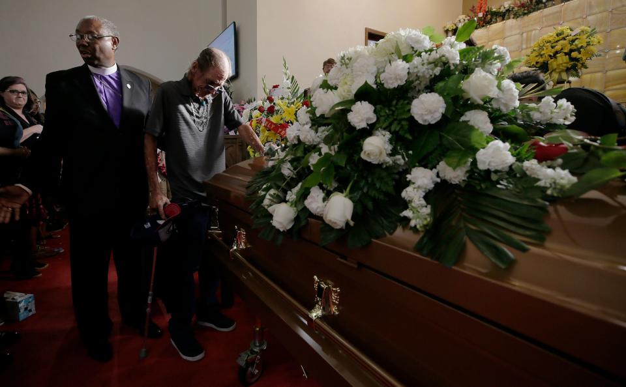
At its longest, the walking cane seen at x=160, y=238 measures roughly 0.80 metres.
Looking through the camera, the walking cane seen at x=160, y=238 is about 1.87 metres away.
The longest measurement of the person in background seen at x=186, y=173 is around 1.76 metres.
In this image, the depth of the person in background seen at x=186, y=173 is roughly 2.13 metres.
